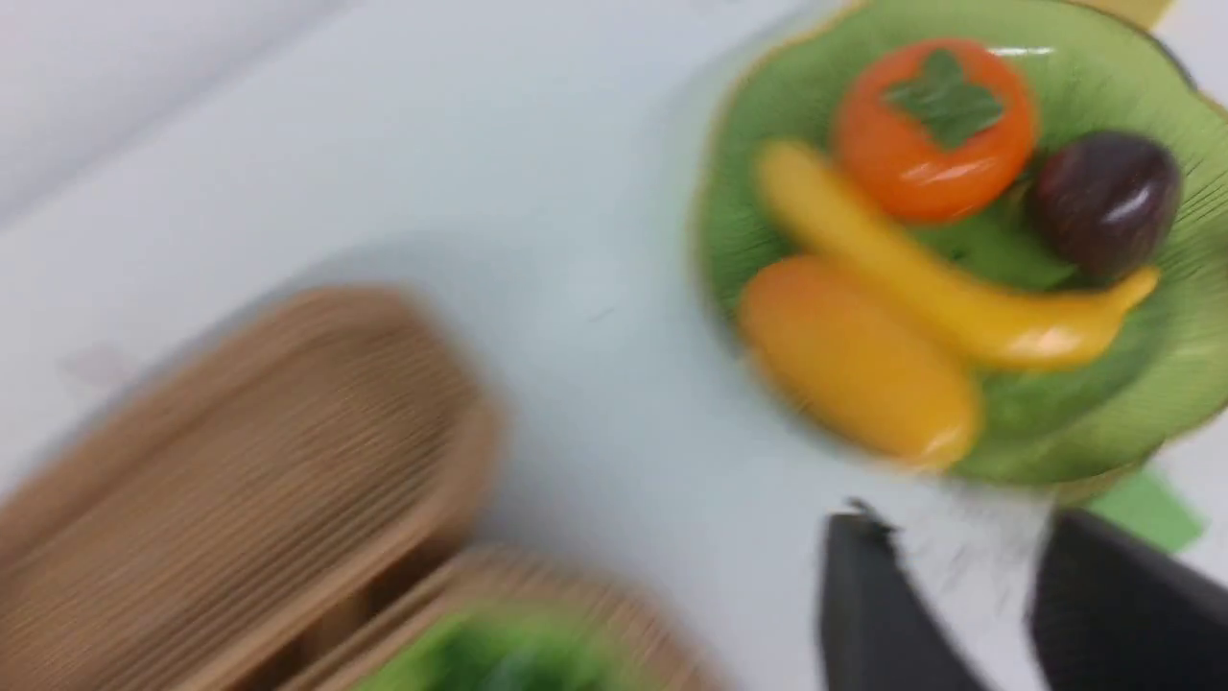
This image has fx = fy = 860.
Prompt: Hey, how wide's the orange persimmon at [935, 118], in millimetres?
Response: Maybe 84 millimetres.

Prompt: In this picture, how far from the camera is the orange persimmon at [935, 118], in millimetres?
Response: The camera is 394 millimetres from the orange persimmon at [935, 118].

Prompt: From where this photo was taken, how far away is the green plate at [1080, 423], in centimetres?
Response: The green plate at [1080, 423] sits about 39.6 centimetres away.

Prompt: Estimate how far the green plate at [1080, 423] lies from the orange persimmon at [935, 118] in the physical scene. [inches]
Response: About 6.0 inches, straight-line.

